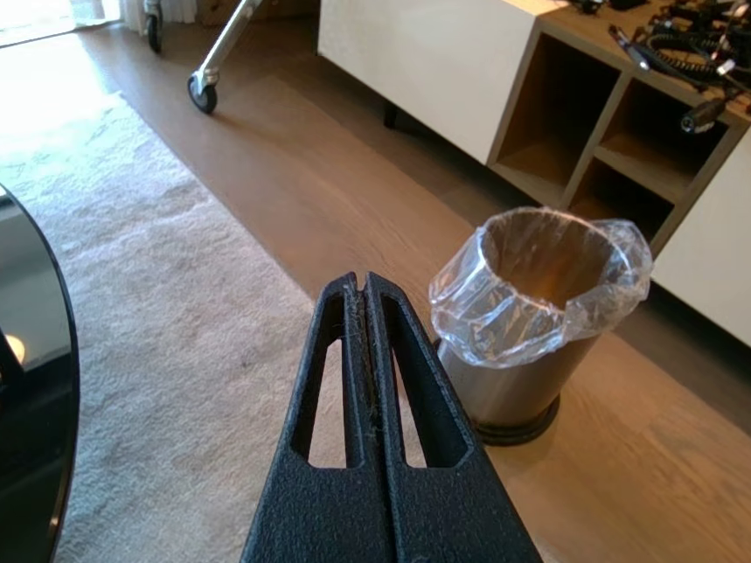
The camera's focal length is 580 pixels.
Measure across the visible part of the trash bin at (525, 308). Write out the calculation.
Physical span ≈ 21.3 cm
Opposite edges: (455, 255), (585, 353)
Span in the image = √((585 - 455)² + (353 - 255)²) = 163 px
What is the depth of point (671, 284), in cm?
97.3
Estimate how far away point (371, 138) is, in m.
1.44
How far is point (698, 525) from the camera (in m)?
0.83
